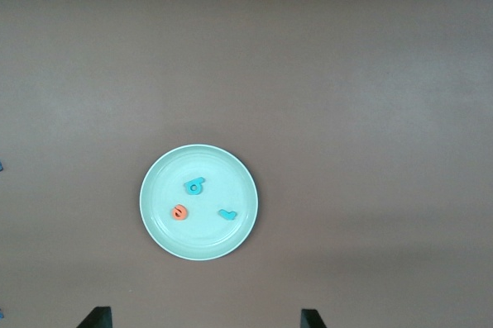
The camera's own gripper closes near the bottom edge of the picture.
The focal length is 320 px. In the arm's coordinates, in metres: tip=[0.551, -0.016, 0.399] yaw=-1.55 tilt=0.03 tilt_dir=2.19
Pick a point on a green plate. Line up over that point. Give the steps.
Green plate: pixel (220, 204)
Where the gripper would land: (227, 203)
Gap right in the image ≈ -0.013 m
Gap up in the image ≈ -0.002 m
Image right, in the arm's axes = (cos(yaw), sin(yaw)) = (cos(-1.55), sin(-1.55)) = (0.021, -1.000)
Image up, in the arm's axes = (-sin(yaw), cos(yaw)) = (1.000, 0.021)
Move = gap right · image right + gap up · image up = -0.013 · (0.021, -1.000) + (-0.002) · (1.000, 0.021) = (-0.002, 0.013) m
Target = tip + move = (0.551, -0.016) + (-0.002, 0.013) = (0.549, -0.003) m
Distance to move = √((-0.002)² + 0.013²) = 0.013 m
Lined up before the move (within 0.02 m)? 0.013 < 0.02, so yes
